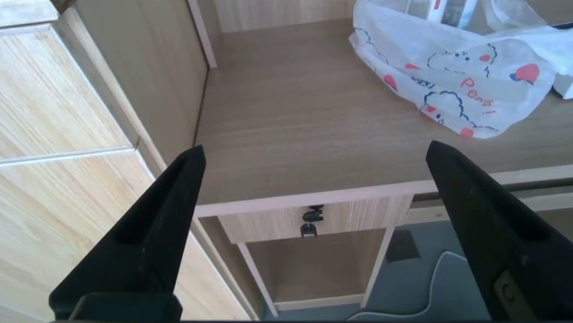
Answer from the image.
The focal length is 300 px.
Do you have the shopping bag in sight? Write 1 for yes and 0 for no.
1

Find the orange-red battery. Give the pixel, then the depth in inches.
I don't see an orange-red battery.

I'd like the distance from the camera to pixel (69, 109).
That's 10.5 inches.

